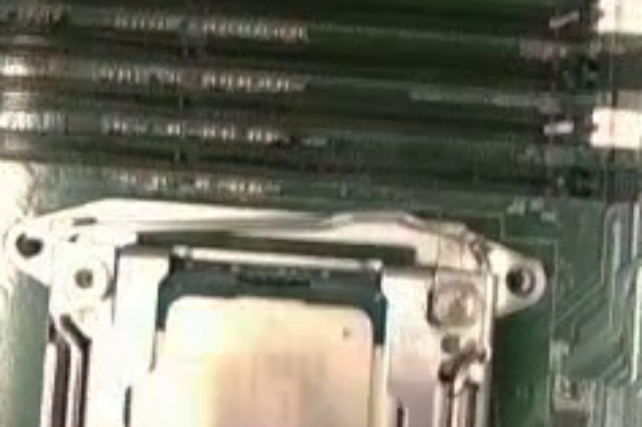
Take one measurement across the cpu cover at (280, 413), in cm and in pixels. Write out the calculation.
Real size ≈ 8.3 cm
Endpoints: (41, 400), (489, 425)
Apparent size = √((489 − 41)² + (425 − 400)²) = 449 px
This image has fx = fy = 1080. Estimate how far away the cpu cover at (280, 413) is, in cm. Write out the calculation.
Distance = focal length × real size / apparent size = 1080 × 8.3 / 449 = 20.0 cm
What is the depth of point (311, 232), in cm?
20.4
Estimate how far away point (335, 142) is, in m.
0.21
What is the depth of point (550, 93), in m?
0.20
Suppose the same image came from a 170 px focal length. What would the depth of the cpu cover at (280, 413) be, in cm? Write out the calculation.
Distance = focal length × real size / apparent size = 170 × 8.3 / 449 = 3.1 cm
